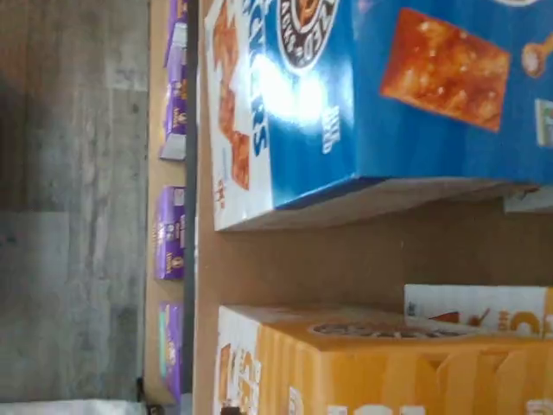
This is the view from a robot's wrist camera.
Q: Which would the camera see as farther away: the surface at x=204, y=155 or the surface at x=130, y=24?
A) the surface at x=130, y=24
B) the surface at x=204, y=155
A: A
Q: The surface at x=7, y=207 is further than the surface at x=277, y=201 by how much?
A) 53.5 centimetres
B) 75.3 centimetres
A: B
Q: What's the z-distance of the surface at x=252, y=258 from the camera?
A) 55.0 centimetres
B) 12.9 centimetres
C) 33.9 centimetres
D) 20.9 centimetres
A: C
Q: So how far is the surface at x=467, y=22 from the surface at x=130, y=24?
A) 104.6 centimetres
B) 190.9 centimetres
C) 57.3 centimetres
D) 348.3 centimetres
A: A
